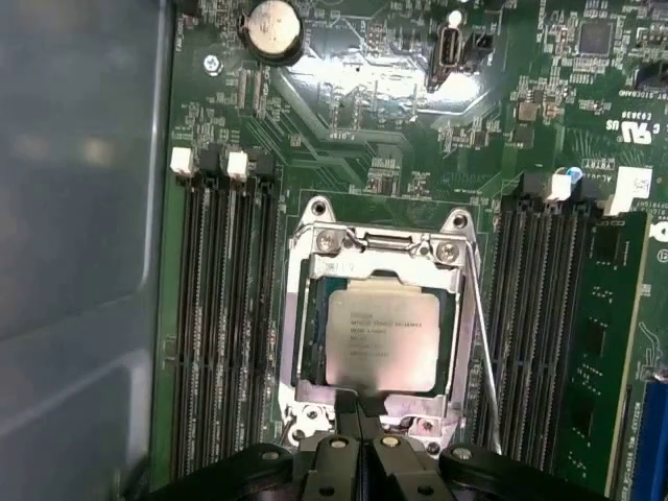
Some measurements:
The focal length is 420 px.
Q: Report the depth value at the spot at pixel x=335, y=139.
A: ~16.4 cm
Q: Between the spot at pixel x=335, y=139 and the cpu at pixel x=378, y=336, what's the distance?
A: ~7.9 cm
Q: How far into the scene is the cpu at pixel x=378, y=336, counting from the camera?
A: ~16.1 cm
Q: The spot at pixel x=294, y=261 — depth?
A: ~16.5 cm
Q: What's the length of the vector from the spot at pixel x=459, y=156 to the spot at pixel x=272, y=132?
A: ~7.5 cm
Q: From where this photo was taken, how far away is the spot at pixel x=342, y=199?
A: ~16.6 cm
